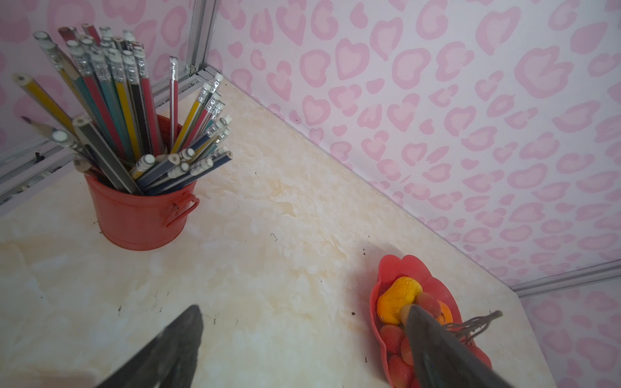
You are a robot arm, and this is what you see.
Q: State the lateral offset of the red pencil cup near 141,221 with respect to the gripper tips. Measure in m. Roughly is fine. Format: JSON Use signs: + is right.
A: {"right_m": -0.15}
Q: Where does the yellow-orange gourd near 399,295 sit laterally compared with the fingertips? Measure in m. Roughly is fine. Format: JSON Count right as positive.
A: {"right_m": 0.17}
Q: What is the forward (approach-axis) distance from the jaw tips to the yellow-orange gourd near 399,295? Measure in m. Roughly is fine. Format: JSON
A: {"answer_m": 0.20}
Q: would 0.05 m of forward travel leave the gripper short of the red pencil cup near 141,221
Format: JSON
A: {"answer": true}
